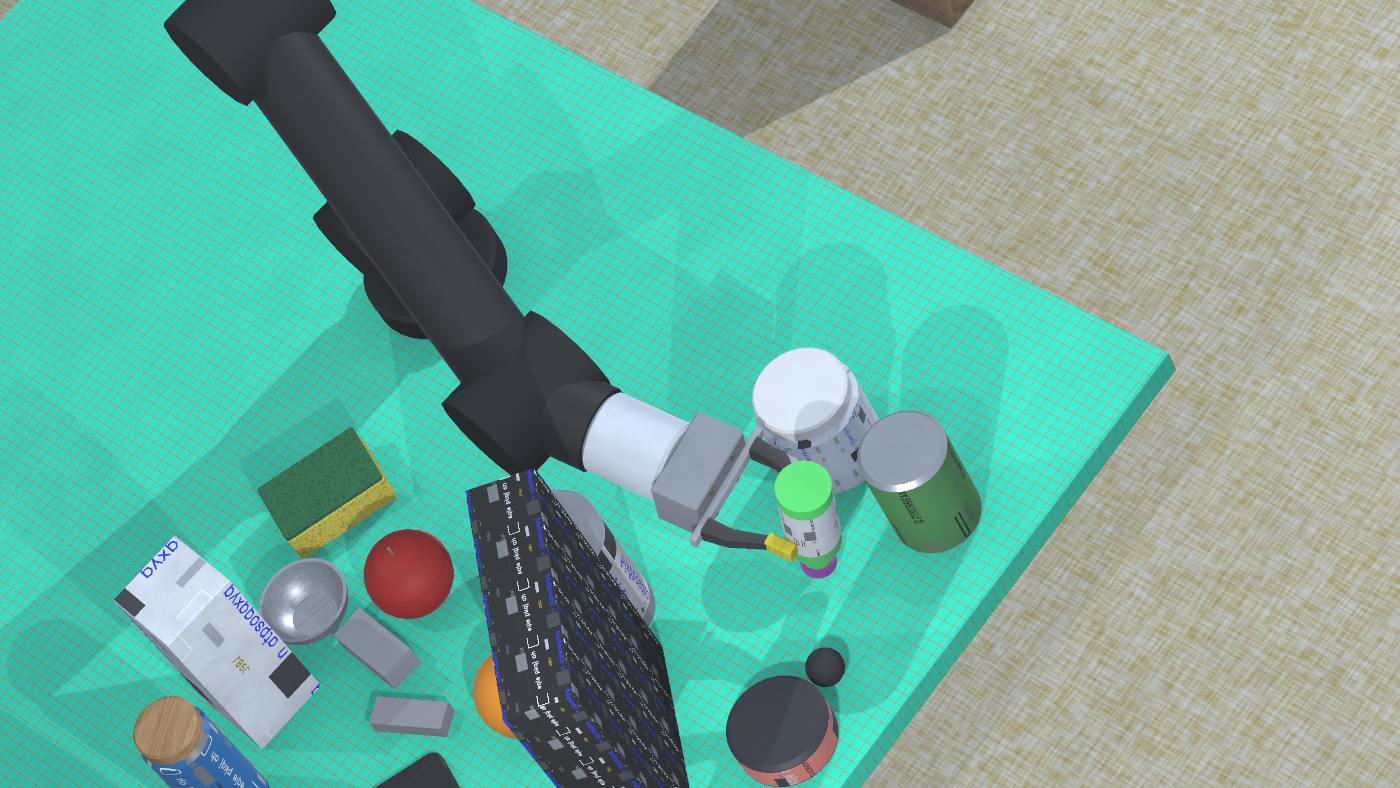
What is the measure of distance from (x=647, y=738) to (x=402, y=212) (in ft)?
1.546

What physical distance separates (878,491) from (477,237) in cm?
52.7

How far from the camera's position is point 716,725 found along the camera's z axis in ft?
11.166

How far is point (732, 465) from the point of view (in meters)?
3.388

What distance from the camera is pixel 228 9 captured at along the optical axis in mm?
3390

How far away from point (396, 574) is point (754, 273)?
40.7cm

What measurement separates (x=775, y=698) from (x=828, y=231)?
18.22 inches

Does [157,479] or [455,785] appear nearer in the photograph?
[455,785]

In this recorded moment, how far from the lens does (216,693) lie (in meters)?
3.456

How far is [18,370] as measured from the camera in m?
3.833

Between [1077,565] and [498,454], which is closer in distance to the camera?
[498,454]

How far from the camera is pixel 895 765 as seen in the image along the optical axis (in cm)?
431.6

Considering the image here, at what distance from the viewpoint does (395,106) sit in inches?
151.49

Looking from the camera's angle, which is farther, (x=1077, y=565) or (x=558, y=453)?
(x=1077, y=565)

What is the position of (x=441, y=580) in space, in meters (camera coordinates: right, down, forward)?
(-0.213, 0.154, 3.511)

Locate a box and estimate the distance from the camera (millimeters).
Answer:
[570,647], 3139 millimeters

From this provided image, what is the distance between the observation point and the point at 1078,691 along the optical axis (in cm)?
429.2

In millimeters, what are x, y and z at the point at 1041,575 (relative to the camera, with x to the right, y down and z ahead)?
(351, 187, 4375)
